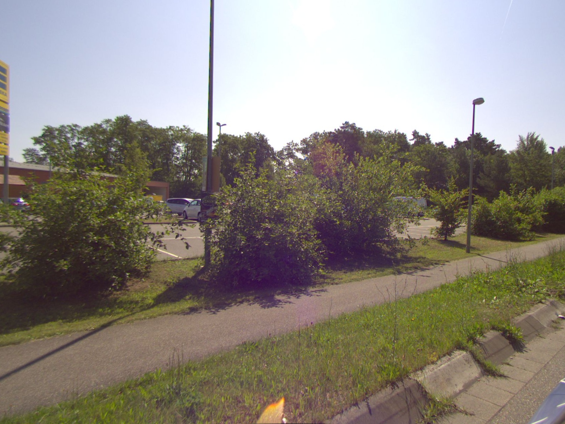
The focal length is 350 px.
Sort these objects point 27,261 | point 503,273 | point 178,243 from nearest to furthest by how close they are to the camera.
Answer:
point 27,261, point 503,273, point 178,243

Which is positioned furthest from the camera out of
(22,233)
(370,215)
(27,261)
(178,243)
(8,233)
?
(178,243)

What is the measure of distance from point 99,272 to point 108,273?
4.18ft

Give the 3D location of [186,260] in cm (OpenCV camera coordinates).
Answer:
(-265, 131, 983)

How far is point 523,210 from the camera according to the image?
87.9 feet

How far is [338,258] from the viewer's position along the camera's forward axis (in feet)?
38.2

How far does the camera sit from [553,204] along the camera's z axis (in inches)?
1185

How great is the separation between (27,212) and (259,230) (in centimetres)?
462

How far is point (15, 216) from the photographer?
21.6 feet

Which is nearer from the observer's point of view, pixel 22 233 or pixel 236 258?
pixel 22 233

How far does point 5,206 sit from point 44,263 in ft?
4.22

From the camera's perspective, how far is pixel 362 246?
42.3 feet

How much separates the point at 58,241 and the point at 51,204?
673mm

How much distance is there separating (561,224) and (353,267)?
30327 millimetres

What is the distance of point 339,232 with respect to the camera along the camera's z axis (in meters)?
11.8

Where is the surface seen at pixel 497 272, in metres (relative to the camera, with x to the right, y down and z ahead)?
(5.32, 1.44, 8.54)

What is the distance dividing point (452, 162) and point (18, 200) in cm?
7389

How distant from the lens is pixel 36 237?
6408 mm

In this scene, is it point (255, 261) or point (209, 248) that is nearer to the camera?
point (255, 261)

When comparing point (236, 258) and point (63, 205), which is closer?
point (63, 205)

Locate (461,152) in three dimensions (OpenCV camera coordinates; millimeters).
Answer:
(36922, -11910, 71473)

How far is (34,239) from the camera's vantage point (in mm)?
6554

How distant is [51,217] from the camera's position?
6410 millimetres
